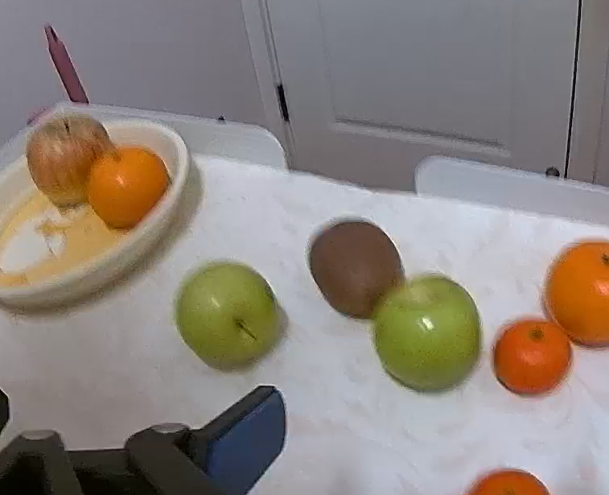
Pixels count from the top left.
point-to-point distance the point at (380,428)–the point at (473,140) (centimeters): 121.1
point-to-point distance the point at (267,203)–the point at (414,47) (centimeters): 100.4
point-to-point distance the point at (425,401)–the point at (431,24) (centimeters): 112.7
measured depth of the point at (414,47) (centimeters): 129.7
